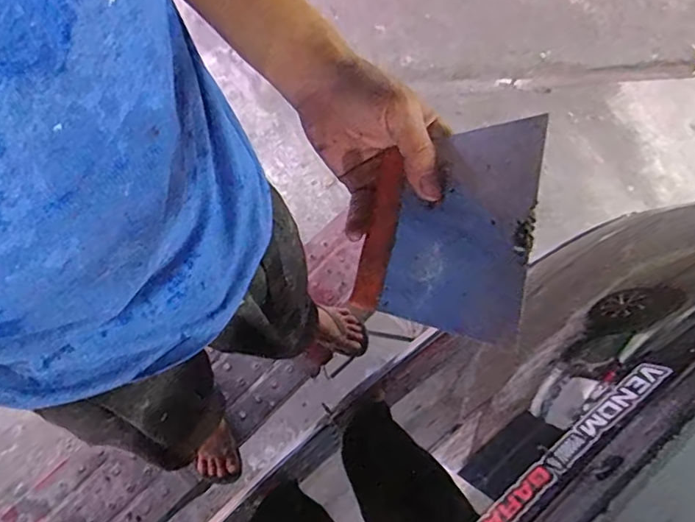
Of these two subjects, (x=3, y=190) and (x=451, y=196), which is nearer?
(x=3, y=190)

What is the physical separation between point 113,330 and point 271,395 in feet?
2.913

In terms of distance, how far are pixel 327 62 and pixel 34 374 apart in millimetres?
317

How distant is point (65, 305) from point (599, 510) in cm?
46.3

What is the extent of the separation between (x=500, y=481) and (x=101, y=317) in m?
2.122

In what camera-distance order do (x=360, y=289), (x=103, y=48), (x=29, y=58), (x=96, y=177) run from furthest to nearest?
(x=360, y=289) > (x=96, y=177) > (x=103, y=48) > (x=29, y=58)

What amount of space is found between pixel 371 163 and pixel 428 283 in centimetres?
10.6

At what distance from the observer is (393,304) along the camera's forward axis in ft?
1.128

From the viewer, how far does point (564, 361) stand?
198.8 centimetres

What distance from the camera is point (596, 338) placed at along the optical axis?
181.2cm

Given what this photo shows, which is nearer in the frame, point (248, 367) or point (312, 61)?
point (312, 61)

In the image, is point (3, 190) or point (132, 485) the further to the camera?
point (132, 485)

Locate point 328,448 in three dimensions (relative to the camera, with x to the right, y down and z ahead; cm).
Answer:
(-4.9, 45.6, 134.1)

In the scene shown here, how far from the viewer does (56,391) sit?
0.429 meters

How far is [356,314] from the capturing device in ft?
4.436

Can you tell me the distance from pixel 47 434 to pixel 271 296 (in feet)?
6.210

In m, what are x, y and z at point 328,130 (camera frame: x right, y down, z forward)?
(-0.014, -0.089, 0.385)

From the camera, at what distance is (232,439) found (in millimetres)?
1179

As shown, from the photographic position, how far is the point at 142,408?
579mm

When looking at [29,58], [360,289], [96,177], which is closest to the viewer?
[29,58]

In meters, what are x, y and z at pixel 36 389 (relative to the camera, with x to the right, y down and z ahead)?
(-0.246, 0.101, 0.414)

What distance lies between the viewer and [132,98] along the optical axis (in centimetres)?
27.4

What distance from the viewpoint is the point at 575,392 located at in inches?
78.53
